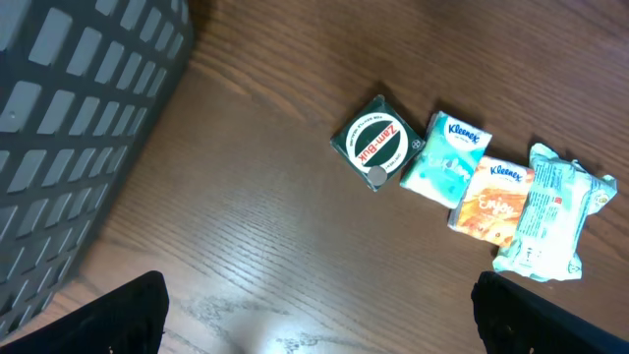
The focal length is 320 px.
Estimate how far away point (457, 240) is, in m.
0.314
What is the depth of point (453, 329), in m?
0.319
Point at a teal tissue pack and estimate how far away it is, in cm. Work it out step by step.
Position in the image: (439, 173)
Edge pixels: (428, 197), (463, 123)
Size in the image = sqrt((463 - 428)^2 + (197 - 123)^2) = 82 px
Real size: about 7.2 cm
Depth = focal length * real size / size in the image = 320 * 7.2 / 82 = 28.1 cm
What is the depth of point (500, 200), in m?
0.282
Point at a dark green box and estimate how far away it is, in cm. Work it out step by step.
Position in the image: (376, 143)
Edge pixels: (351, 166), (402, 119)
Size in the image = sqrt((402 - 351)^2 + (166 - 119)^2) = 69 px
Real size: about 6.0 cm
Depth = focal length * real size / size in the image = 320 * 6.0 / 69 = 27.8 cm
